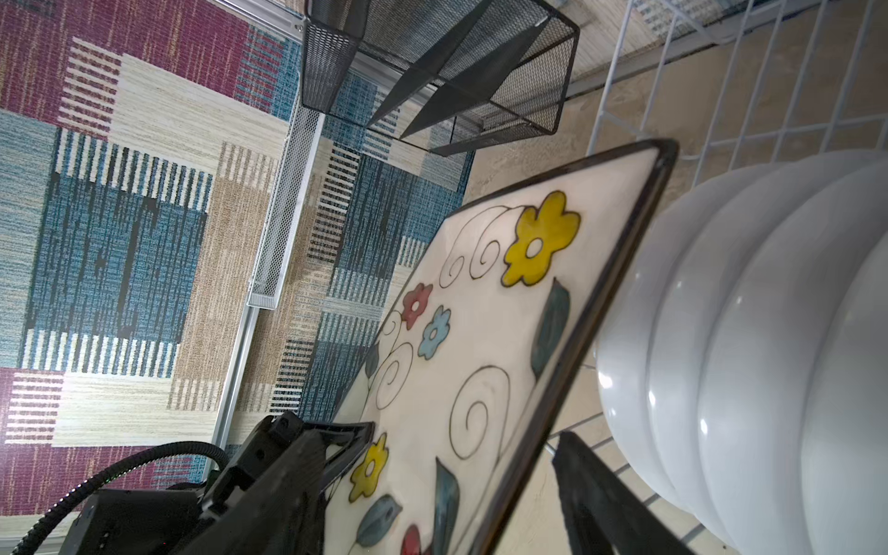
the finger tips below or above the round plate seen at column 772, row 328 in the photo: below
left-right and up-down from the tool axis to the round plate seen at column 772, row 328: right: 0.127 m, up: 0.017 m
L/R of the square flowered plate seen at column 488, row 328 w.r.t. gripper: right
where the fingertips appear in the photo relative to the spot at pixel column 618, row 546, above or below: above
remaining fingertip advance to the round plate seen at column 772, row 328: 0.037 m
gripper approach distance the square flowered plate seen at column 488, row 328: 0.065 m
